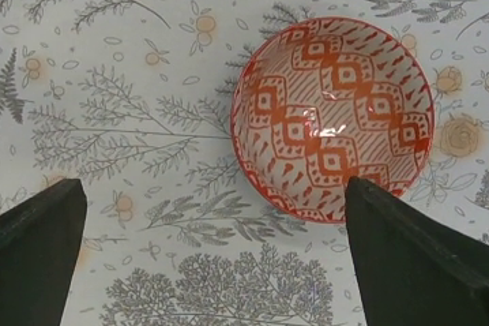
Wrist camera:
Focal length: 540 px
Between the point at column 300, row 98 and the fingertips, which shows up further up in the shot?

The point at column 300, row 98 is further up in the shot.

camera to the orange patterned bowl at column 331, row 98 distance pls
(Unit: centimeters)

Depth: 35.2 cm.

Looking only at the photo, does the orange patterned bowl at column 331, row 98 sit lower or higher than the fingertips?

The orange patterned bowl at column 331, row 98 is higher in the photo.

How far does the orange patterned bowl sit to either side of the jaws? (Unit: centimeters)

It's 7.5 cm right.

